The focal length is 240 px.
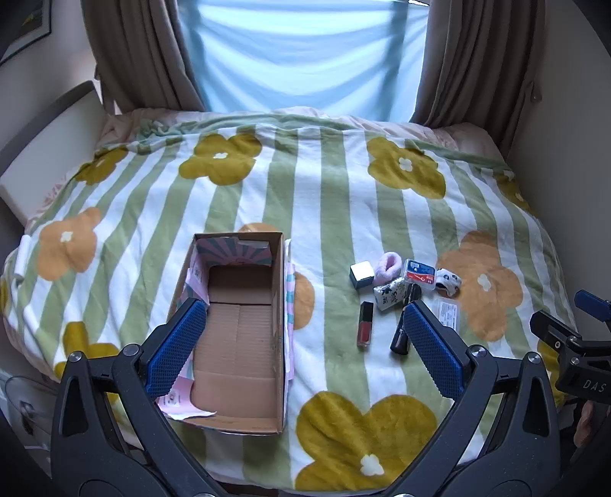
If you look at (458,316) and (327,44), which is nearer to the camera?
(458,316)

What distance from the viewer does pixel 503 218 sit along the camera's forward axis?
18.80 inches

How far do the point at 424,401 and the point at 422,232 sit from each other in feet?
1.240

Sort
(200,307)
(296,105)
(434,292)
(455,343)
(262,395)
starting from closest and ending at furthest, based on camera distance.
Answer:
1. (455,343)
2. (200,307)
3. (262,395)
4. (434,292)
5. (296,105)

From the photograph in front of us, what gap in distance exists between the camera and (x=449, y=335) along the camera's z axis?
2.97 inches

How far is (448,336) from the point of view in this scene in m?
0.074

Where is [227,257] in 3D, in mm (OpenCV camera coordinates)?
(-153, 45, 440)

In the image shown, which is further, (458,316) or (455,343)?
(458,316)

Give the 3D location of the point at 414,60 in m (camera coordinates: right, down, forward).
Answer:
(0.509, -0.809, 0.783)

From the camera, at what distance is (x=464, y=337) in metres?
0.364

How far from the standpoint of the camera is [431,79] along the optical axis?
2.223 feet

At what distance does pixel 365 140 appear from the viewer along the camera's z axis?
27.53 inches

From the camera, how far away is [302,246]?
505 millimetres

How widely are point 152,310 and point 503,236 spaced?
85.8 cm

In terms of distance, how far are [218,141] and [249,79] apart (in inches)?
18.18

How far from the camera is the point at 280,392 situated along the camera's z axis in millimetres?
238

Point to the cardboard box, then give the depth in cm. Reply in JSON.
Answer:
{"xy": [241, 333], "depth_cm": 37.4}

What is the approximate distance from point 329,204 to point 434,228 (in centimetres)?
26.8
